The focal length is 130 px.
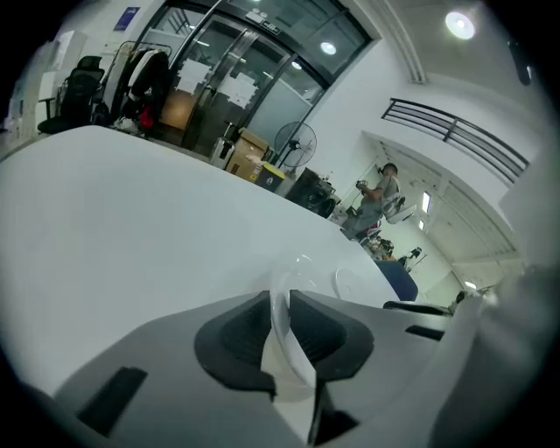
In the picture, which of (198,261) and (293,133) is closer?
(198,261)

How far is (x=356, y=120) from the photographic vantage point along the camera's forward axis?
2.156 meters

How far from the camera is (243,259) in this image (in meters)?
0.184

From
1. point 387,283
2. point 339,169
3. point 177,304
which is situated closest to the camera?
point 177,304

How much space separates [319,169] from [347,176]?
957 mm

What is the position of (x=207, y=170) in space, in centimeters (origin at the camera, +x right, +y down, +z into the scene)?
(-18.4, -14.6, 30.2)

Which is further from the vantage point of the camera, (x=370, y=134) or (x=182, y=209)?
(x=370, y=134)

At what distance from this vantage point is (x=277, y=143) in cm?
249.0

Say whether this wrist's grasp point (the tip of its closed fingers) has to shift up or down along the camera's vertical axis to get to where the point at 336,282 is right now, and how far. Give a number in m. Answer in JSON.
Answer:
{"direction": "down", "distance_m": 0.073}

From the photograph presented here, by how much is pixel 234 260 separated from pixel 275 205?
0.238m

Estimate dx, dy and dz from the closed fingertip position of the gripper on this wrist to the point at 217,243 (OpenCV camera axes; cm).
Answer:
(-9.5, -2.9, 6.6)

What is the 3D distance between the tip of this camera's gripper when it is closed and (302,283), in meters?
0.118

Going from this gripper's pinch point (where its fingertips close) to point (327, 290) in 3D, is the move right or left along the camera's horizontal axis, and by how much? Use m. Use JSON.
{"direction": "right", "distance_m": 0.087}

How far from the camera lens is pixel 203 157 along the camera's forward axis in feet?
6.942

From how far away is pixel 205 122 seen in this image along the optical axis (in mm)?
1789

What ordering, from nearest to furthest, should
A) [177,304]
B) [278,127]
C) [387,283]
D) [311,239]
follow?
[177,304]
[311,239]
[387,283]
[278,127]

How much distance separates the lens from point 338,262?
350 mm

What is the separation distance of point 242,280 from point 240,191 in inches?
9.15

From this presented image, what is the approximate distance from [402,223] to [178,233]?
6430 millimetres

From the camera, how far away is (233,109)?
179.9 centimetres

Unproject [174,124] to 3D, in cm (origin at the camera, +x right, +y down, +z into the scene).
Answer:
(-183.7, -179.5, 160.4)

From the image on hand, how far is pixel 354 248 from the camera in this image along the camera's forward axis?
54.7cm

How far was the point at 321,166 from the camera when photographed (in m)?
2.747

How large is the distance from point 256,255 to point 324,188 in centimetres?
245.1

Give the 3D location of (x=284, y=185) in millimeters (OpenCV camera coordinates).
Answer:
(115, -872, 2693)

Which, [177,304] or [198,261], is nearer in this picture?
[177,304]
